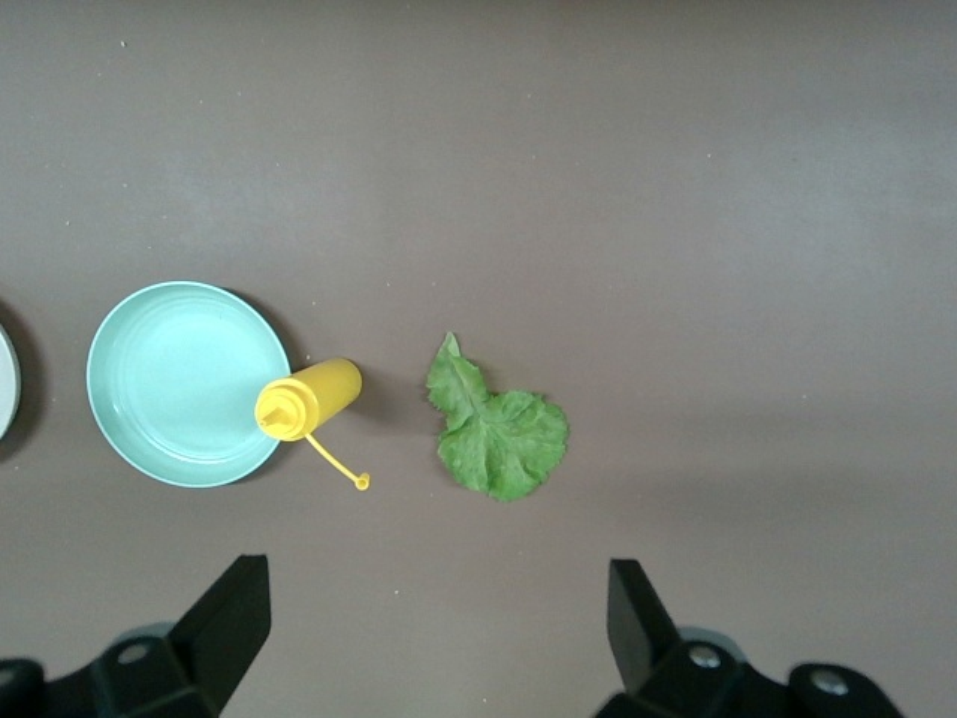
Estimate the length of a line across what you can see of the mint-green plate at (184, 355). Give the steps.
Real size ≈ 19.6 cm
Opposite edges: (169, 482), (202, 284)
Size in the image = sqrt((202 - 169)^2 + (482 - 284)^2) = 201 px
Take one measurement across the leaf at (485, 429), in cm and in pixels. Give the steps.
Real size ≈ 14.3 cm
Opposite edges: (429, 390), (549, 473)
Size in the image = sqrt((549 - 429)^2 + (473 - 390)^2) = 146 px
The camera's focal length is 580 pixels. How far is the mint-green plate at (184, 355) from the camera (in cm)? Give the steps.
Distance from the camera = focal length * real size / size in the image = 580 * 19.6 / 201 = 56.6 cm
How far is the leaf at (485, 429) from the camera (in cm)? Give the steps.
Distance from the camera = focal length * real size / size in the image = 580 * 14.3 / 146 = 56.8 cm
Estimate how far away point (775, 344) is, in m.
0.54
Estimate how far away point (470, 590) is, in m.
0.59
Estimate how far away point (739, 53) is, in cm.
50.9
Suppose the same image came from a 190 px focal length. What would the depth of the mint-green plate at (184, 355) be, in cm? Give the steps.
Distance from the camera = focal length * real size / size in the image = 190 * 19.6 / 201 = 18.5 cm
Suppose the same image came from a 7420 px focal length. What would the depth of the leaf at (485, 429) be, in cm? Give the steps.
Distance from the camera = focal length * real size / size in the image = 7420 * 14.3 / 146 = 726.8 cm
